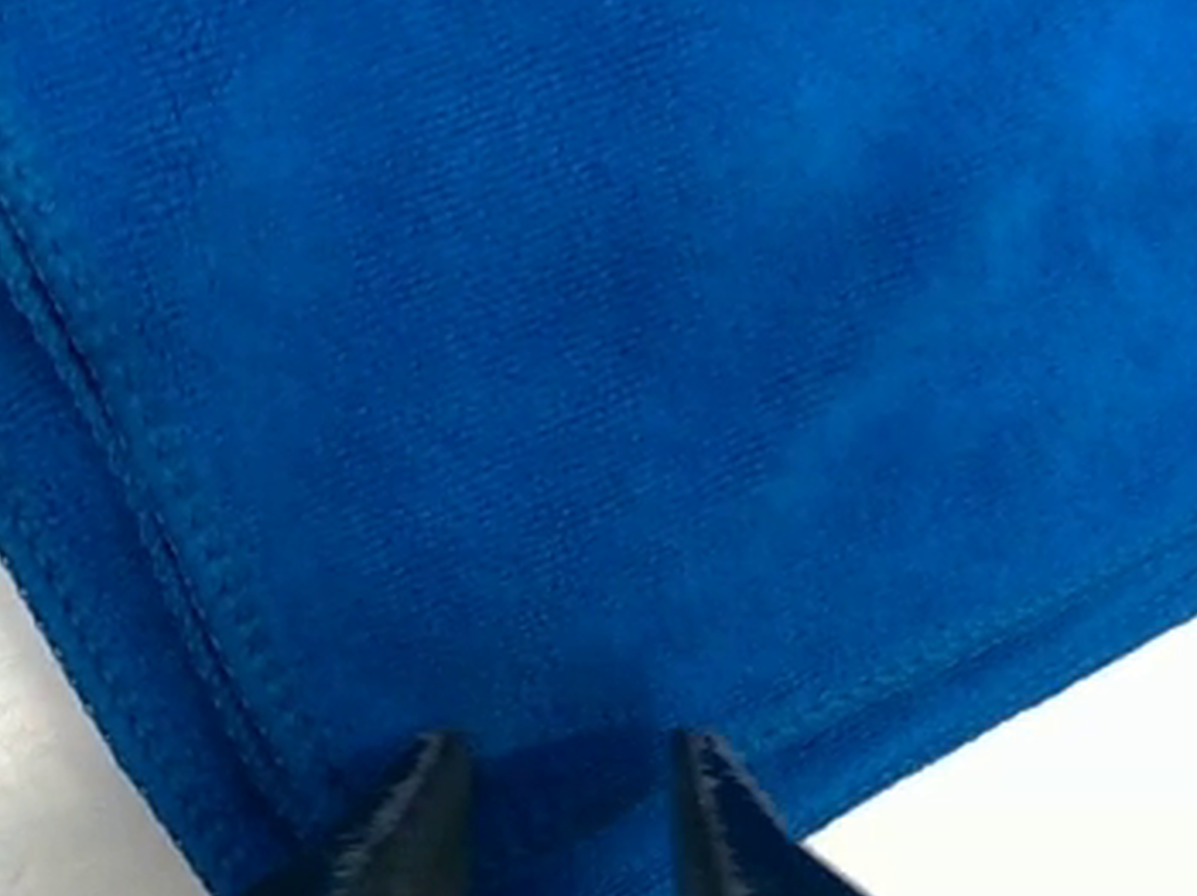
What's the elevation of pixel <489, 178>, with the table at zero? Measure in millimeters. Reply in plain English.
Measured up from the table, pixel <489, 178> is at 15 mm.
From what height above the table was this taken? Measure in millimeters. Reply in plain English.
The camera is 155 mm above the table.
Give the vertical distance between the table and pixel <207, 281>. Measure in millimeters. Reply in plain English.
Relative to the table, the height of pixel <207, 281> is 15 mm.
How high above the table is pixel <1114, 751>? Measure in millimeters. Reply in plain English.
Pixel <1114, 751> is 0 mm above the table.
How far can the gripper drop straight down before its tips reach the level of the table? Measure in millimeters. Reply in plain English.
To bring its tips level with the table, the hand must descend 20 mm.
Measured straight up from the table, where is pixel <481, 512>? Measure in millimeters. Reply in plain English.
Pixel <481, 512> is 15 mm above the table.
